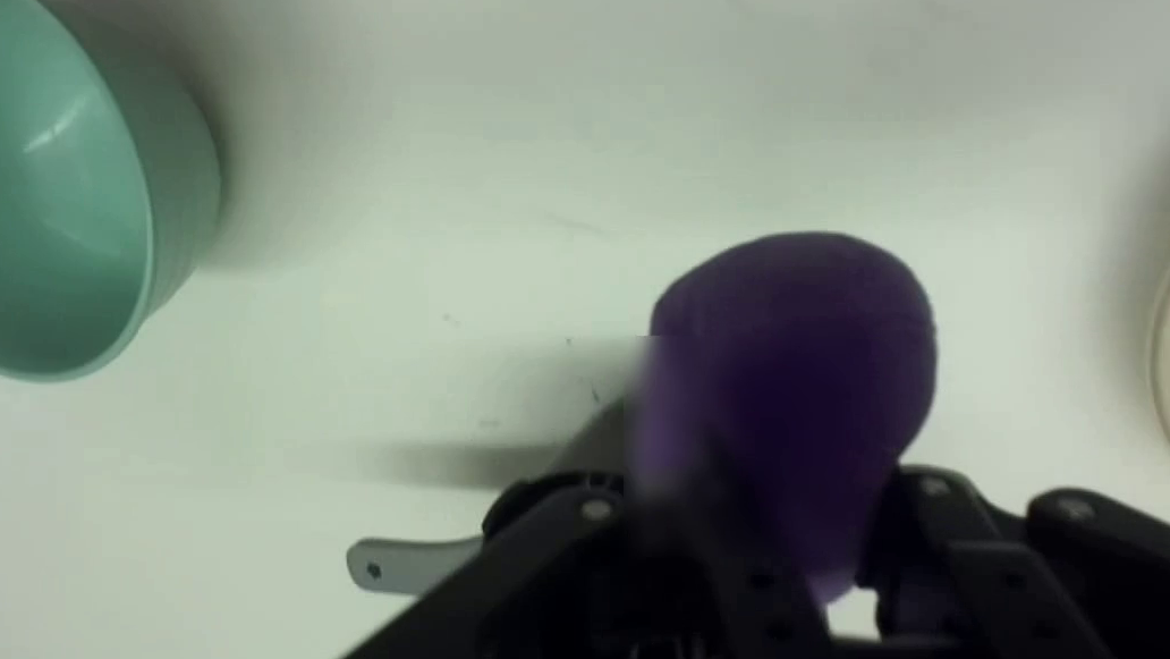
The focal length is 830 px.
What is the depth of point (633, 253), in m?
0.345
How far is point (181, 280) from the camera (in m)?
0.348
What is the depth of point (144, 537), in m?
0.505
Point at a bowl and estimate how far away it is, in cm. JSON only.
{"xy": [52, 176], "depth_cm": 38.8}
